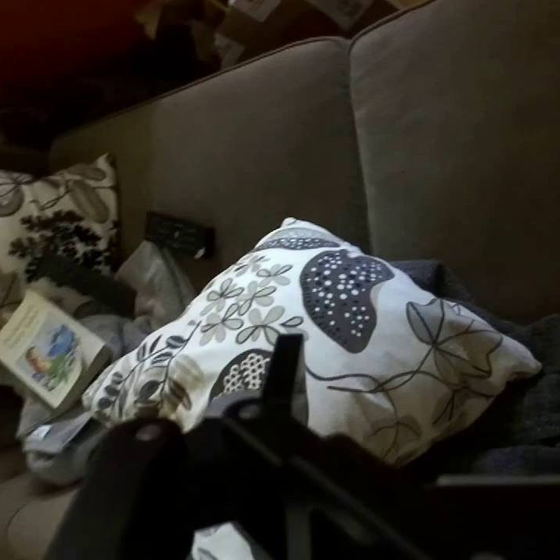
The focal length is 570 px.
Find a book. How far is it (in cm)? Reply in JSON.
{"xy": [50, 349], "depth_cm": 93.1}
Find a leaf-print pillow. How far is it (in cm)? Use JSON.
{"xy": [351, 341], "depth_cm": 54.7}
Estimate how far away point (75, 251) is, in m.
1.063
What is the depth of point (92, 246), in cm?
107.8
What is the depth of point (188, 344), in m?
0.591
